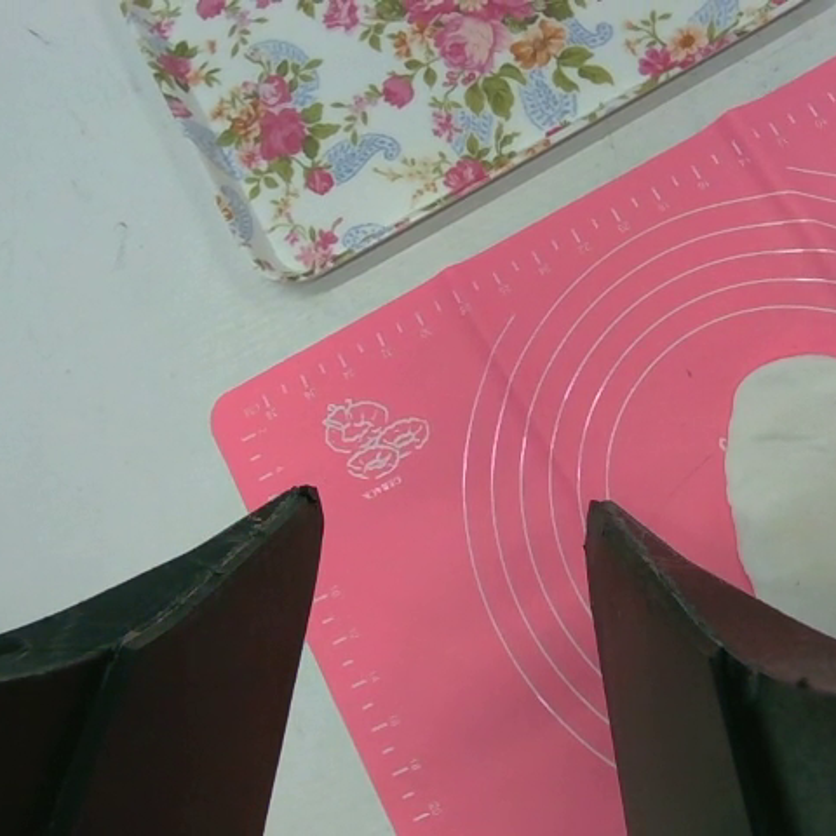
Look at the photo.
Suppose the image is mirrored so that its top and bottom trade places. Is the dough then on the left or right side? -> right
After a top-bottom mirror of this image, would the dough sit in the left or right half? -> right
